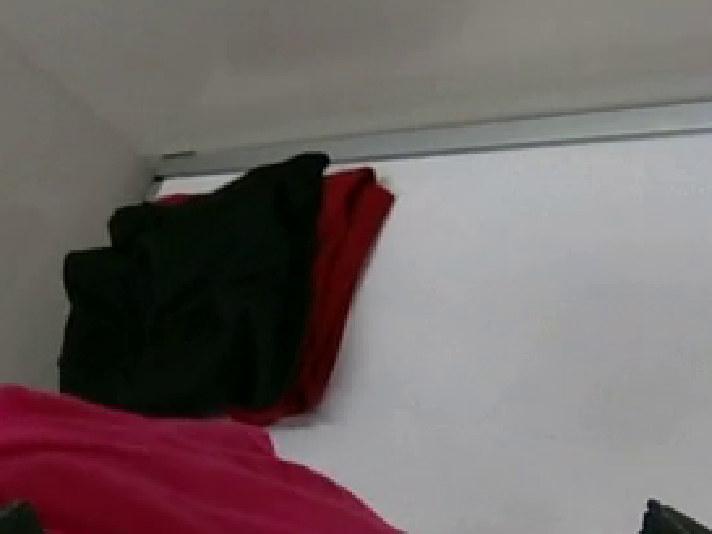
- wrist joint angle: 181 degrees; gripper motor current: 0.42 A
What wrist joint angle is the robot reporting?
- 181 degrees
- Is it more than 30 cm from the camera to point <269, 384>? Return a boolean.
- true
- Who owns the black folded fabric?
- The photo can't tell me who owns it.
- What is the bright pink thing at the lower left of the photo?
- It is a piece of pink fabric, possibly a garment.
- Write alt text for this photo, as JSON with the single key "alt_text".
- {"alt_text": "Folded black and dark red fabric on a white surface, with bright pink fabric in the foreground."}
